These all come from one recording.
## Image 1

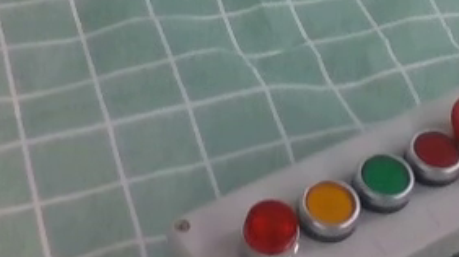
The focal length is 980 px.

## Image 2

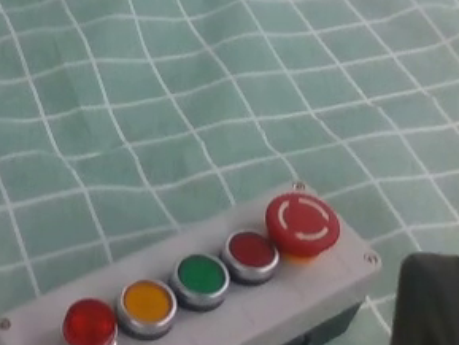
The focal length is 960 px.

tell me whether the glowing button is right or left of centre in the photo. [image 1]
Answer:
right
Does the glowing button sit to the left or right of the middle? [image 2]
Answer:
left
